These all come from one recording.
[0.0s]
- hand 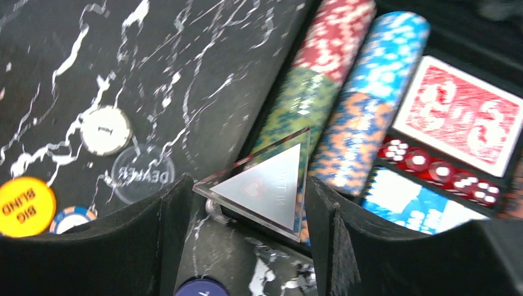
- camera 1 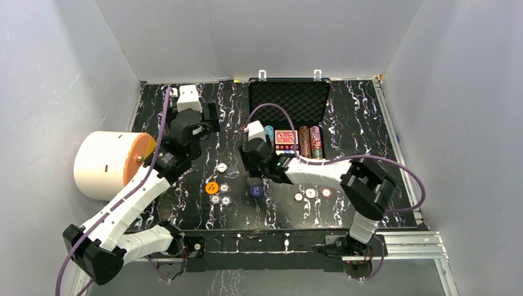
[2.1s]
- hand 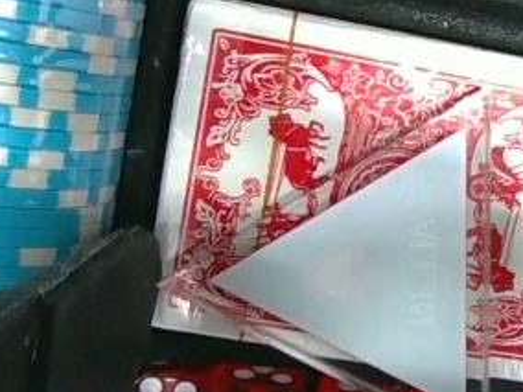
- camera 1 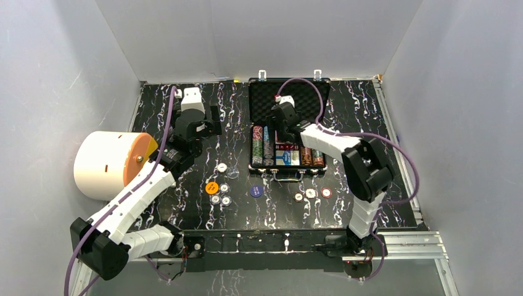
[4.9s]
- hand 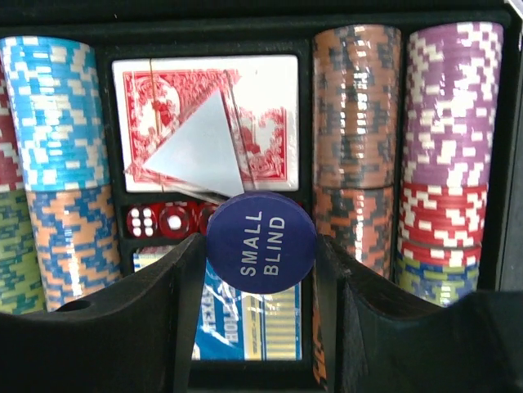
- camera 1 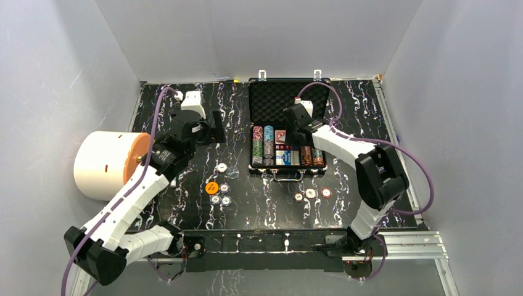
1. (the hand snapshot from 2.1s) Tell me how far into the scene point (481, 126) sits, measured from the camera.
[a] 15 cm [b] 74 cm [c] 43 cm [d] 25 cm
a
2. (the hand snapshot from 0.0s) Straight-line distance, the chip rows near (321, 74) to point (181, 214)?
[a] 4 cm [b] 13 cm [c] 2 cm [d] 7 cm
b
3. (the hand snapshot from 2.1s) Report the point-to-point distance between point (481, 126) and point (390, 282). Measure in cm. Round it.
3 cm.
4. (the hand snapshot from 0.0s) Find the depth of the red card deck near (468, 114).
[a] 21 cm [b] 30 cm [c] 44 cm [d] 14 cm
a
